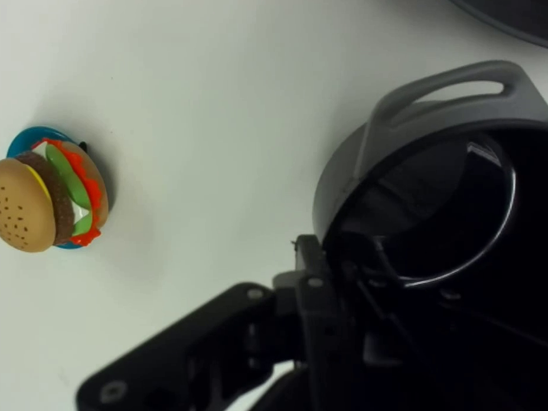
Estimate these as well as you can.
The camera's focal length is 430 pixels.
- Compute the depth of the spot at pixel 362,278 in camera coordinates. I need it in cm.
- 13.6 cm
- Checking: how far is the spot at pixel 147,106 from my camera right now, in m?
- 0.288 m
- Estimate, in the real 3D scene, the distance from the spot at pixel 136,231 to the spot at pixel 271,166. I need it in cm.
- 12.4 cm
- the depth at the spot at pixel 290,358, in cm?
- 12.7 cm
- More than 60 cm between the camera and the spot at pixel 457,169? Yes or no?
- No
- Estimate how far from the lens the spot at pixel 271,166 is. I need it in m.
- 0.273 m
